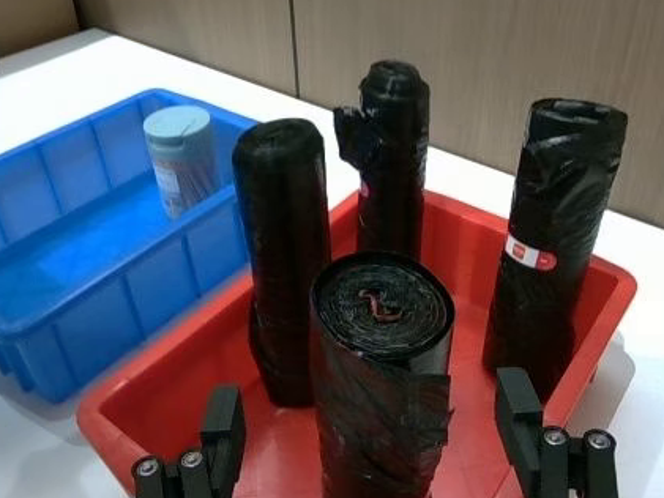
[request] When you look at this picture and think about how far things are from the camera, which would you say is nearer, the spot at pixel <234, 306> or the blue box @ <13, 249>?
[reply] The spot at pixel <234, 306> sits closer.
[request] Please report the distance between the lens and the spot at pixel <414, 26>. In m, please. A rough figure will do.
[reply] Somewhere near 0.53 meters.
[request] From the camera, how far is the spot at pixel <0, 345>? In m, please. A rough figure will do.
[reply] The camera is 0.35 meters from the spot at pixel <0, 345>.
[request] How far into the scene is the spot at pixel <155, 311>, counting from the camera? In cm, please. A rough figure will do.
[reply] Around 40 centimeters.
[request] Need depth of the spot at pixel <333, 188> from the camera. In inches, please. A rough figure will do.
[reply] Around 21 inches.
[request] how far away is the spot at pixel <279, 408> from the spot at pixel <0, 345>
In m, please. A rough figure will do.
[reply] Best guess: 0.16 meters.
